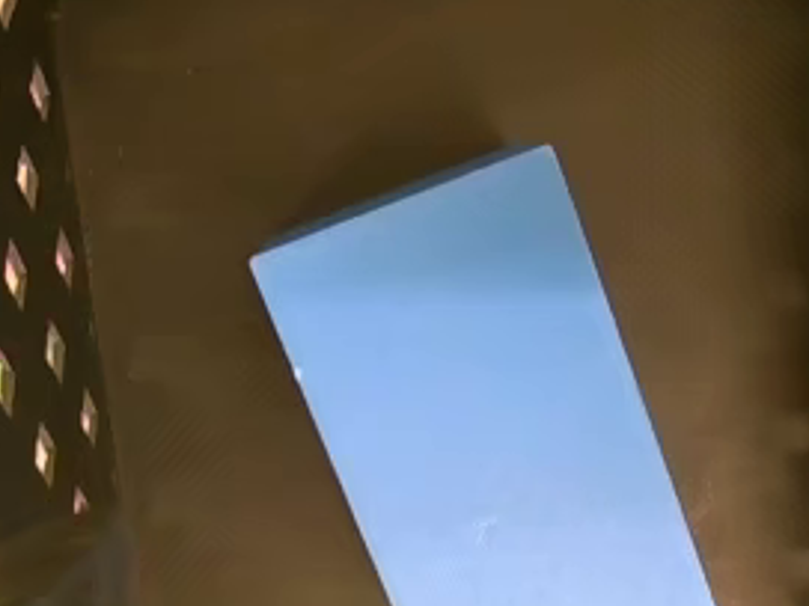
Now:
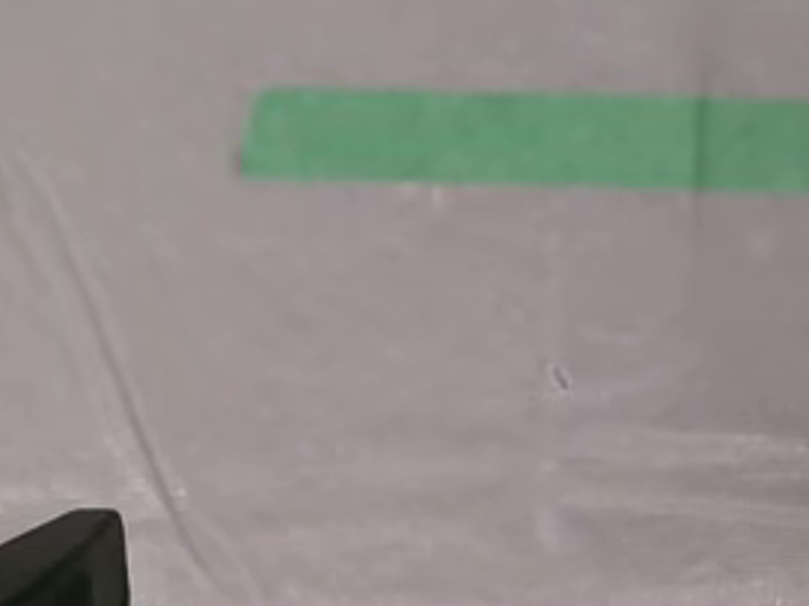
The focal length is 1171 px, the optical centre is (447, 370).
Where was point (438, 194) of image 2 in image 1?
out of view
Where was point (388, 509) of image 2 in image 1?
out of view
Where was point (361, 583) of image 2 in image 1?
out of view
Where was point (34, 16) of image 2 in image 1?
out of view
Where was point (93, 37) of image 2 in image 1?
out of view
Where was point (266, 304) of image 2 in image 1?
out of view
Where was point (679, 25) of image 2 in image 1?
out of view
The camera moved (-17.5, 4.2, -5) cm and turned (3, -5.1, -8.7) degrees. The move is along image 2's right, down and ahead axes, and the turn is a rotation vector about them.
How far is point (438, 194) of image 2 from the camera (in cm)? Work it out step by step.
In image 1: out of view, so can't triangulate
Depth ~ 24.4 cm
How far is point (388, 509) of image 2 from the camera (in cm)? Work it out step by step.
In image 1: out of view, so can't triangulate
Depth ~ 25.3 cm
